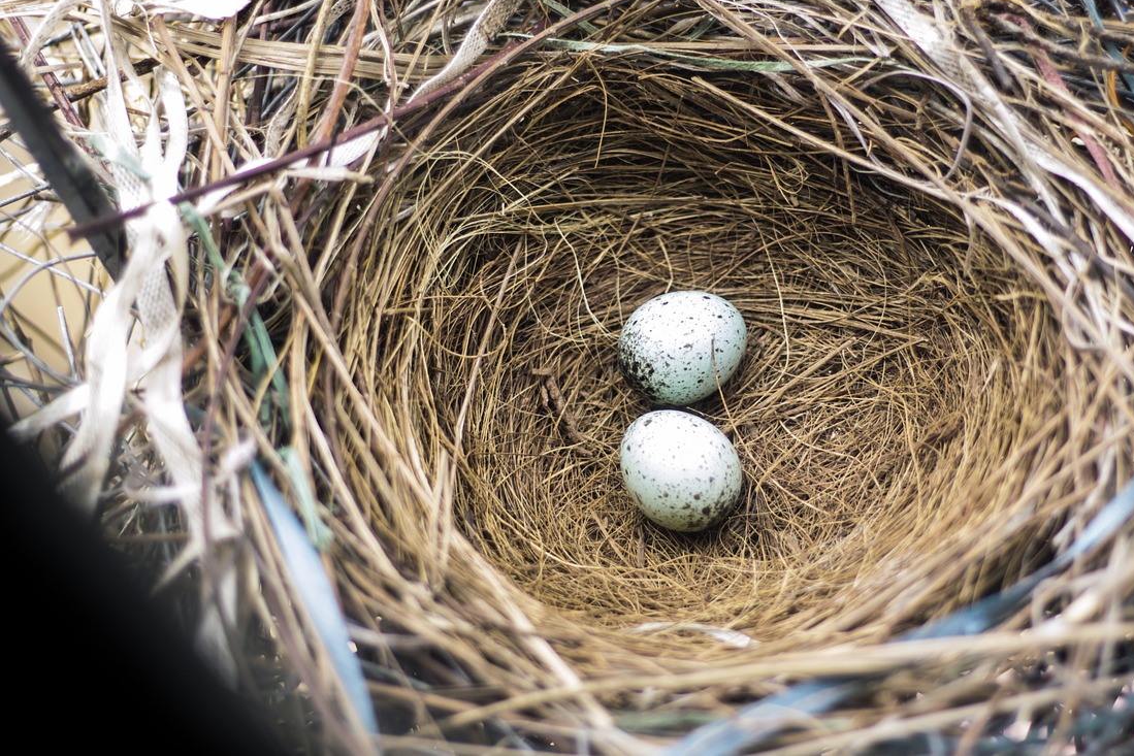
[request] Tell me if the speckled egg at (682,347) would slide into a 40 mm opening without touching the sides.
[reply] yes
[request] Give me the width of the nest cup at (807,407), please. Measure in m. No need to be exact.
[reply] Approximately 0.12 m.
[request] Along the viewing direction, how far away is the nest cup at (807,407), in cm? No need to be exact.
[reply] 23 cm from the camera.
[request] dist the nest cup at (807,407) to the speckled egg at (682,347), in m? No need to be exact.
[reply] Looks like 0.03 m.
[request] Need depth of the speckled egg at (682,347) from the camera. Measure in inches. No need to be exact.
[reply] About 9 in.
